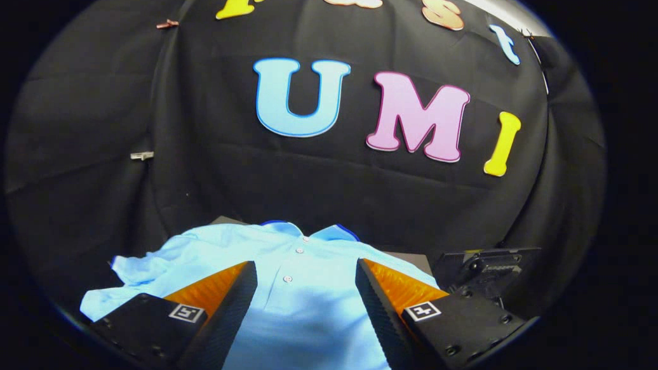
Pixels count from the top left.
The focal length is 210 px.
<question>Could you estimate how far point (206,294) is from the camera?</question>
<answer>8.3cm</answer>
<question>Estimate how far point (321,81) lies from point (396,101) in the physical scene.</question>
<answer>27.3cm</answer>
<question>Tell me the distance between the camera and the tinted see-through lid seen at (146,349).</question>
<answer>This image doesn't seem to have a tinted see-through lid in it.</answer>
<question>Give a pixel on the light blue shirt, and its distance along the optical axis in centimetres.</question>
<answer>(303,314), 15.6cm</answer>
